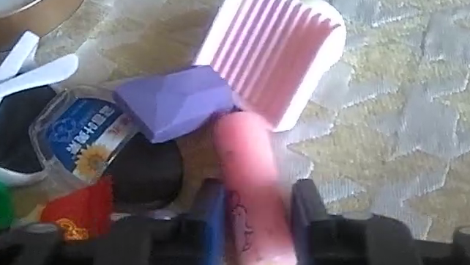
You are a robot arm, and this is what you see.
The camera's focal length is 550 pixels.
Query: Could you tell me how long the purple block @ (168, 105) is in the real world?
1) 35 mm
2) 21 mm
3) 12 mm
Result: 1
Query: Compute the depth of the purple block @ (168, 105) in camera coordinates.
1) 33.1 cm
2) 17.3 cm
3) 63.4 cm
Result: 2
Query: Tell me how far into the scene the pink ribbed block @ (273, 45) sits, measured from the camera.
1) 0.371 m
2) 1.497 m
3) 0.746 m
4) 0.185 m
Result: 4
